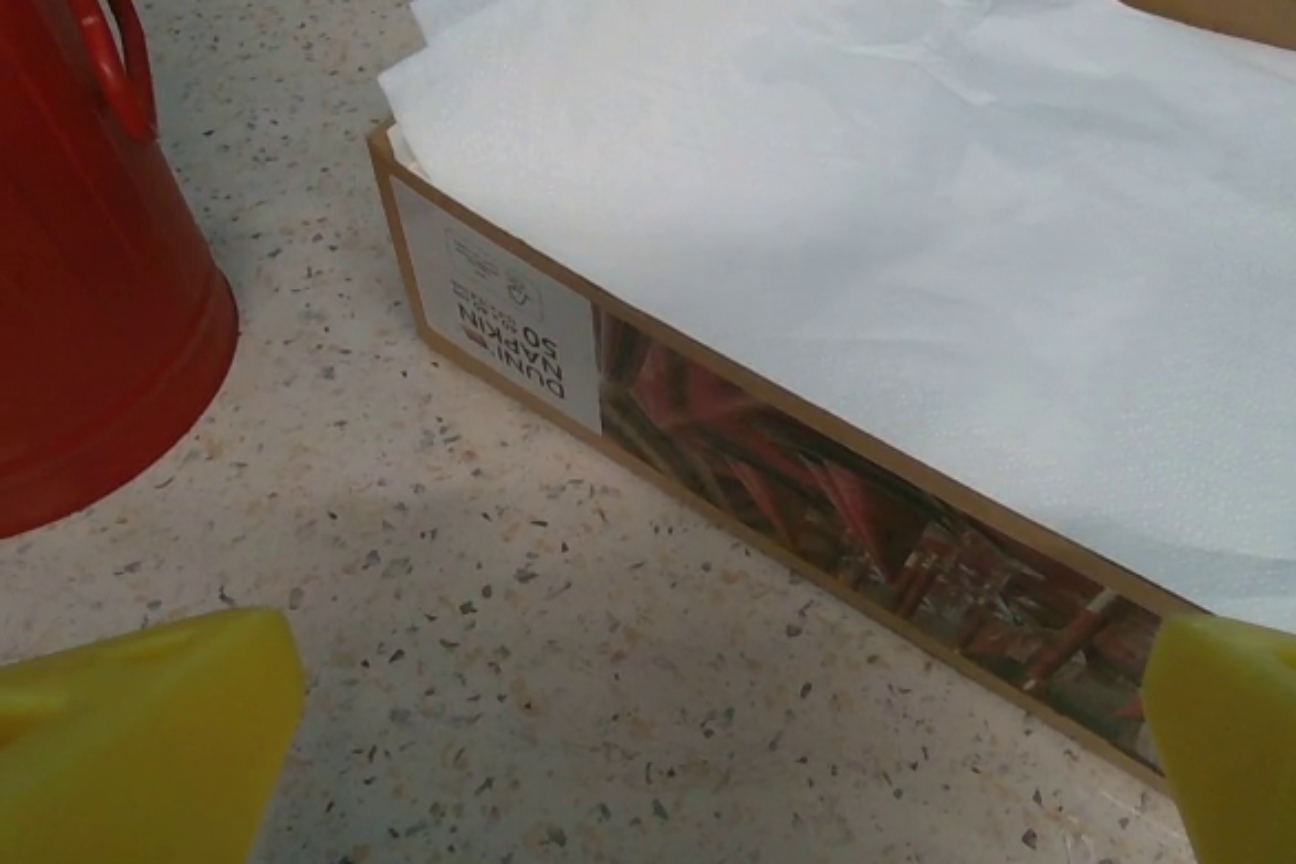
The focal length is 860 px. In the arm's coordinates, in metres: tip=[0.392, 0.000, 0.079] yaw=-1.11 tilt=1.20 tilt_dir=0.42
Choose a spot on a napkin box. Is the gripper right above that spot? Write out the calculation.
Napkin box: at (885, 325)
Where the gripper would land: (681, 813)
Gap right in the image ≈ 0.039 m
Gap up in the image ≈ 0.088 m
Image right, in the arm's axes = (cos(yaw), sin(yaw)) = (cos(-1.11), sin(-1.11)) = (0.445, -0.896)
Image up, in the arm's axes = (-sin(yaw), cos(yaw)) = (0.896, 0.445)
Move = gap right · image right + gap up · image up = 0.039 · (0.445, -0.896) + 0.088 · (0.896, 0.445) = (0.096, 0.004) m
Target = tip + move = (0.392, 0.000) + (0.096, 0.004) = (0.488, 0.004) m
Length of the move = √(0.096² + 0.004²) = 0.096 m
Lined up (within 0.02 m)? 0.096 ≥ 0.02, so no
